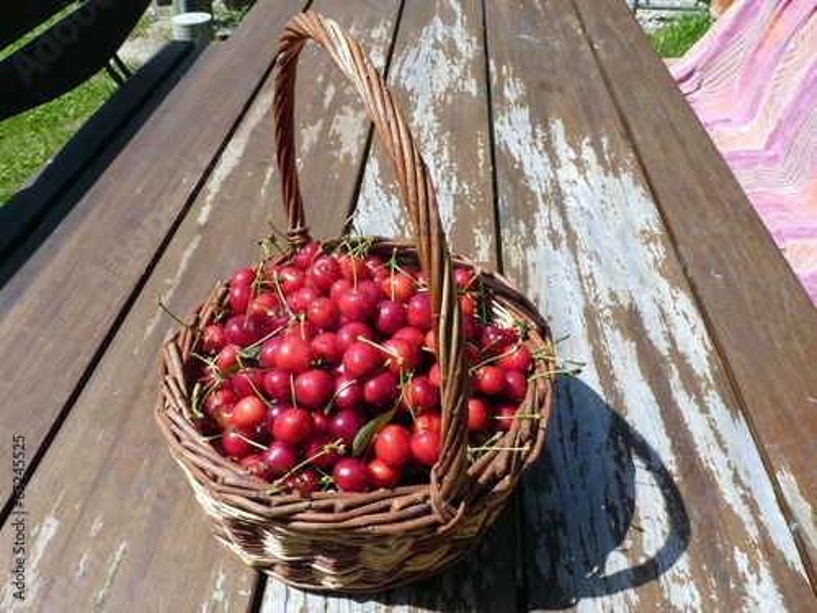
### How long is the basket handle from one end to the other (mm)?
280 mm

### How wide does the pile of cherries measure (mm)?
205 mm

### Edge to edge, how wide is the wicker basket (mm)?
216 mm

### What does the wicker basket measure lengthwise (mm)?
312 mm

